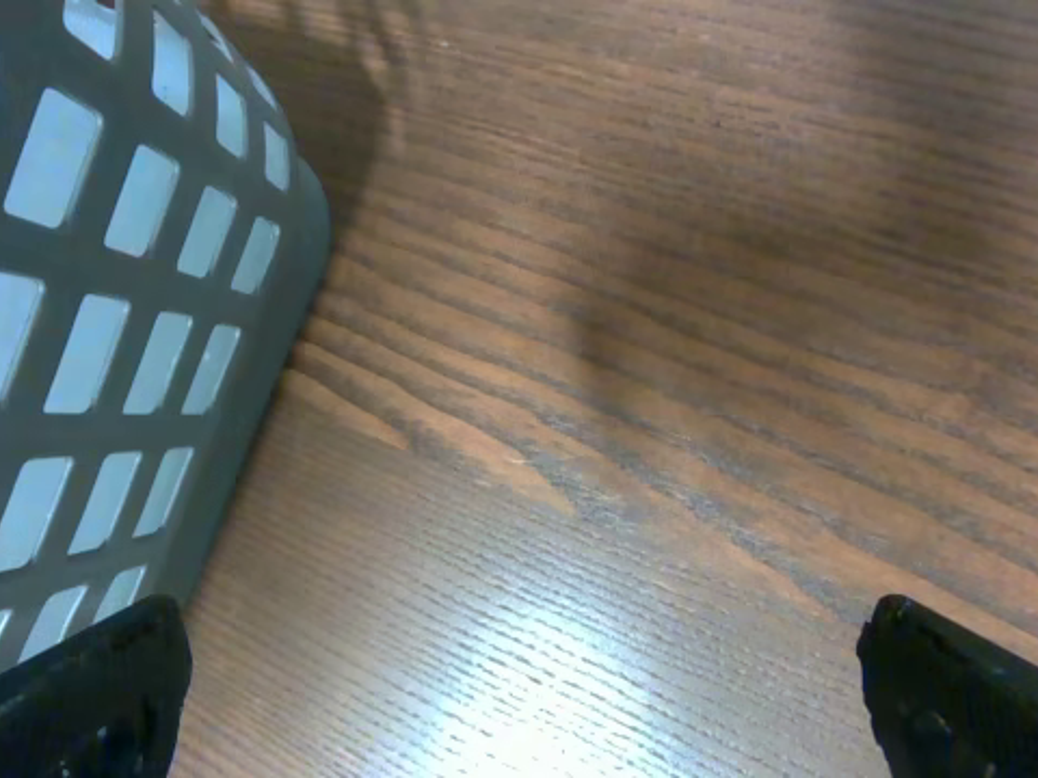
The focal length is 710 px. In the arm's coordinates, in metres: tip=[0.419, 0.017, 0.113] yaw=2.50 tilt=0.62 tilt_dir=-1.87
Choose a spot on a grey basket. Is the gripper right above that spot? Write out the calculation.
Grey basket: pixel (76, 219)
Spot straight below the gripper: (601, 551)
Error right in the picture ≈ -0.080 m
Error up in the picture ≈ 0.067 m
Picture right, in the arm's axes = (cos(yaw), sin(yaw)) = (cos(2.50), sin(2.50)) = (-0.801, 0.598)
Picture up, in the arm's axes = (-sin(yaw), cos(yaw)) = (-0.598, -0.801)
Move = error right × picture right + error up × picture up = -0.080 × (-0.801, 0.598) + 0.067 × (-0.598, -0.801) = (0.024, -0.102) m
New position = tip + move = (0.419, 0.017) + (0.024, -0.102) = (0.443, -0.085) m
Length of the move = √(0.024² + (-0.102)²) = 0.105 m
Lined up (within 0.02 m)? 0.105 ≥ 0.02, so no
